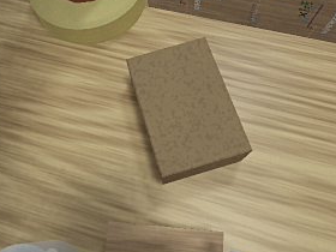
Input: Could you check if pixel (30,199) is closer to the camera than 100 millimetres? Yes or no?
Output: No
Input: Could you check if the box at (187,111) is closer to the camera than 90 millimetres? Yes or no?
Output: No
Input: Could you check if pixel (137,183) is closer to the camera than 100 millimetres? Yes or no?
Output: No
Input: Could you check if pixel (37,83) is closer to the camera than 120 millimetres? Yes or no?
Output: No
